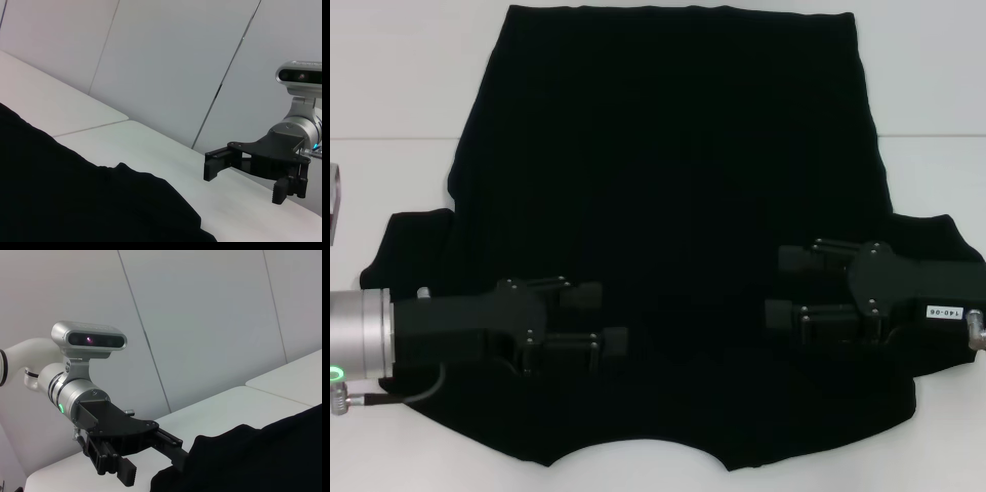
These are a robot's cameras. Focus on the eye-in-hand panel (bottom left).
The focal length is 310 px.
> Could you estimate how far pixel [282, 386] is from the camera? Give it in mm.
750 mm.
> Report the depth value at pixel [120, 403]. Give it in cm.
84.3 cm.
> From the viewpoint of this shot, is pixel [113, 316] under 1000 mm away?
Yes.
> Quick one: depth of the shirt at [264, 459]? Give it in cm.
47.9 cm.
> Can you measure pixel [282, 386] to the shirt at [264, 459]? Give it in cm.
31.9 cm.
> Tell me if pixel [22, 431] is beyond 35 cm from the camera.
Yes.
